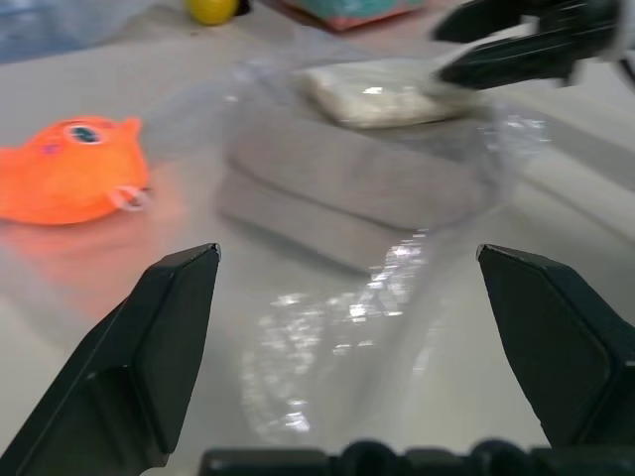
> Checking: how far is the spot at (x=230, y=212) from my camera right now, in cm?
~25.2 centimetres
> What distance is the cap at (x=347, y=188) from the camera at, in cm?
~24.6 centimetres
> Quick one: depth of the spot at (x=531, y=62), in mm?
~235 millimetres
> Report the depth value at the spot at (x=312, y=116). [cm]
~30.1 centimetres
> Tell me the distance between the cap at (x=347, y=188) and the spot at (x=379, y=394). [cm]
~12.1 centimetres
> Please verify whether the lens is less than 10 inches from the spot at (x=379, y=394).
yes
